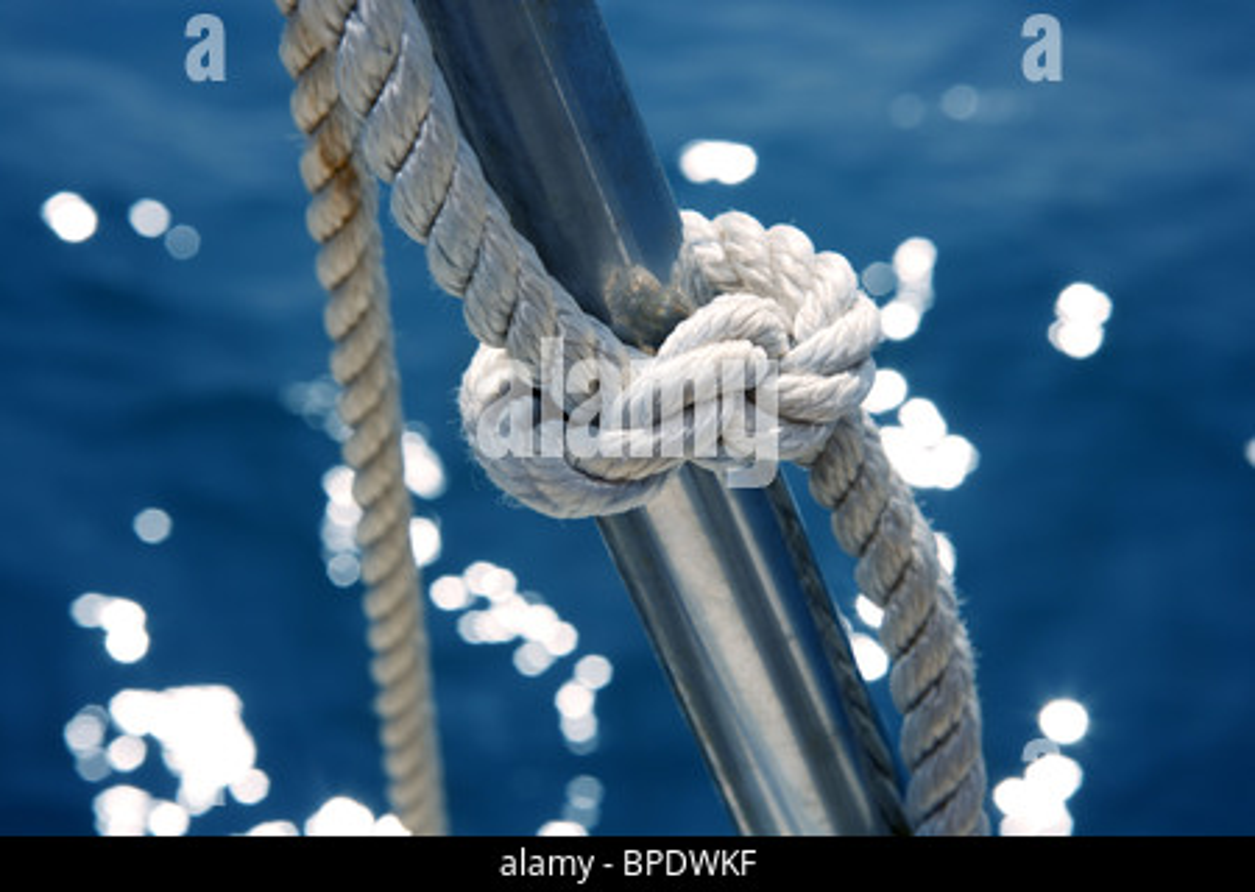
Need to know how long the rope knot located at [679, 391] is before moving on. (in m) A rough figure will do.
around 0.07 m
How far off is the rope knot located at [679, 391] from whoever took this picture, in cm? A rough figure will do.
around 36 cm
